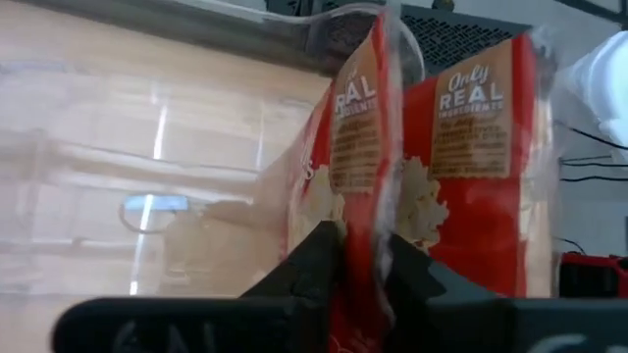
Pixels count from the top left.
Query: How far into the scene is the surface at (213, 95), counting from the camera?
Result: It's 8.9 in away.
Query: depth of the surface at (565, 145)
Result: 31.5 in, roughly.
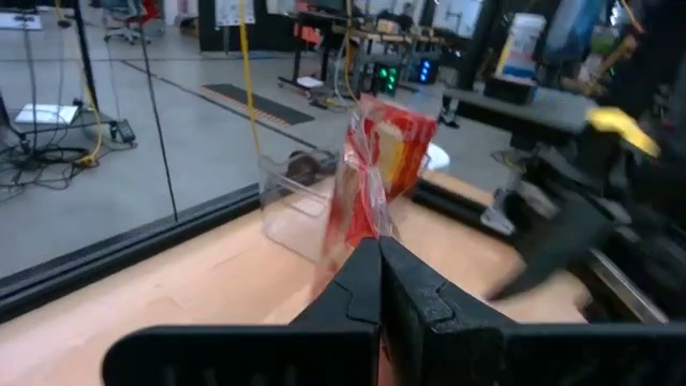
Query: How far into the scene is the surface at (165, 30), counting from the camera?
Result: It's 218.7 in away.
Query: depth of the surface at (362, 50)
Result: 172.8 in, roughly.
